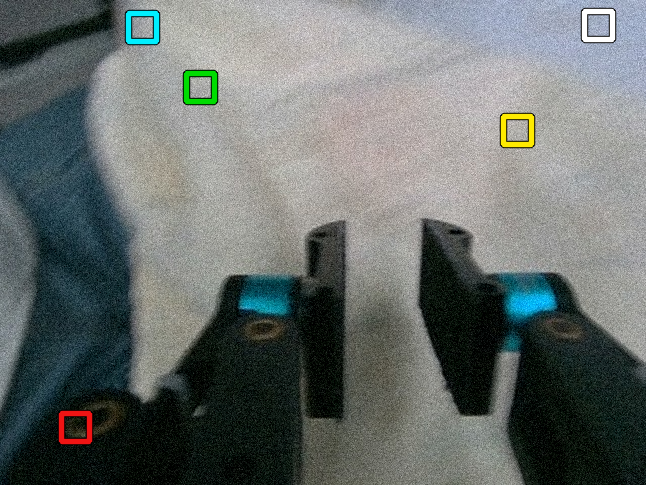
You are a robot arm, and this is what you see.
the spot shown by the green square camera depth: 0.189 m
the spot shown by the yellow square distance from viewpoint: 0.152 m
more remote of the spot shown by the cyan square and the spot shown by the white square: the spot shown by the cyan square
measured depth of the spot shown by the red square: 0.051 m
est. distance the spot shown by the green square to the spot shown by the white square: 0.163 m
